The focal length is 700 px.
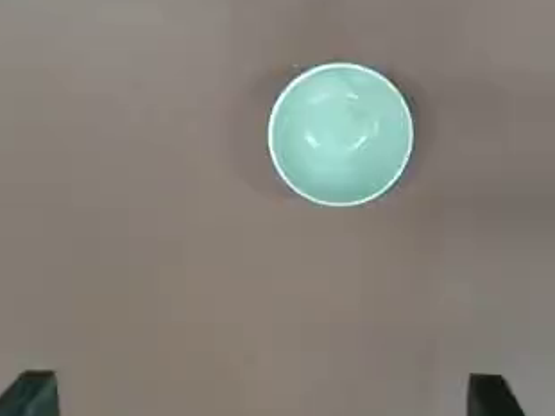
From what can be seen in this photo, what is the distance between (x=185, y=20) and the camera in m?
0.606

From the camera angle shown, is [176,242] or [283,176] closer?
[283,176]

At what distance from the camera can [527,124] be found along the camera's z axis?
617 mm

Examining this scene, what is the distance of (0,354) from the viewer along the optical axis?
0.695 m

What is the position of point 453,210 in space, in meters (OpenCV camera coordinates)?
(0.164, 0.002, 0.641)

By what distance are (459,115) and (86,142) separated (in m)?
0.339

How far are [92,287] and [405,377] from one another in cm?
31.4

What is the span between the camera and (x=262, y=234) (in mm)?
654

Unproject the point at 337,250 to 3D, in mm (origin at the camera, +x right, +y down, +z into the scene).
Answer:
(57, 39, 655)

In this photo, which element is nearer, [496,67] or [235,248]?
[496,67]

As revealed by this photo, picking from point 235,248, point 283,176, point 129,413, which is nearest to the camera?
point 283,176

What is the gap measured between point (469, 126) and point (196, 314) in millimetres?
312

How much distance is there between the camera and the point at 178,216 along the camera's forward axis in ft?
2.139

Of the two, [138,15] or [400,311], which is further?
[400,311]

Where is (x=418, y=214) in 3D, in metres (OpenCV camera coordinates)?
(0.131, 0.005, 0.643)

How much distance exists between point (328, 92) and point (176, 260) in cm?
21.4

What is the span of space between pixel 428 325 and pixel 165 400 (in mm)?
268

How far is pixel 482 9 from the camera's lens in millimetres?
593

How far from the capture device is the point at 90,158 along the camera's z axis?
641mm

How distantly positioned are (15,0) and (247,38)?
0.207 m

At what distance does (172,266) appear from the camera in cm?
66.5

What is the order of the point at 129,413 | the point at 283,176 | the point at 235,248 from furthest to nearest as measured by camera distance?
the point at 129,413 → the point at 235,248 → the point at 283,176

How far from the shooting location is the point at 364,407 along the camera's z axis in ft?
2.282
